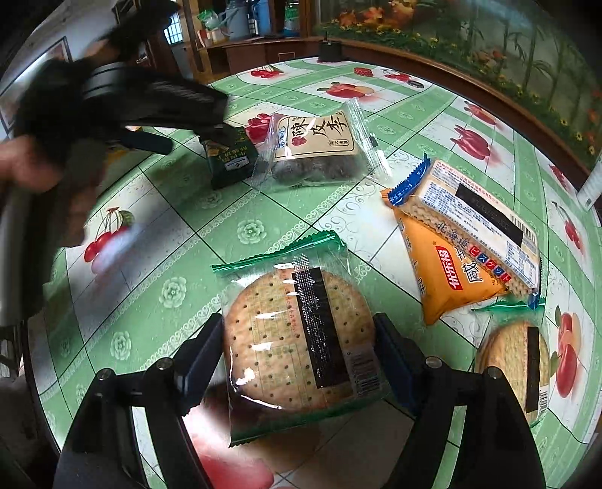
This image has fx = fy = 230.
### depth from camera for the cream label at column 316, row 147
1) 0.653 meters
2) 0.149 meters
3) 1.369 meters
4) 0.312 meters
2)

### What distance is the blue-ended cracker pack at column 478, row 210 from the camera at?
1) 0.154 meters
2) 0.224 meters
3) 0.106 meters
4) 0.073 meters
3)

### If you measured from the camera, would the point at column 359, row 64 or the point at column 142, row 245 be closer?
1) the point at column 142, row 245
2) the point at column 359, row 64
1)

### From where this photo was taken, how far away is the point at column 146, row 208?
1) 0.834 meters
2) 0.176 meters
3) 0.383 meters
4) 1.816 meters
2)

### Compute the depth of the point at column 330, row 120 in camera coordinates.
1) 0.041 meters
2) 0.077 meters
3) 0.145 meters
3)

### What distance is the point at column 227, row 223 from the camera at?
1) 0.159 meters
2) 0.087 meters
1)

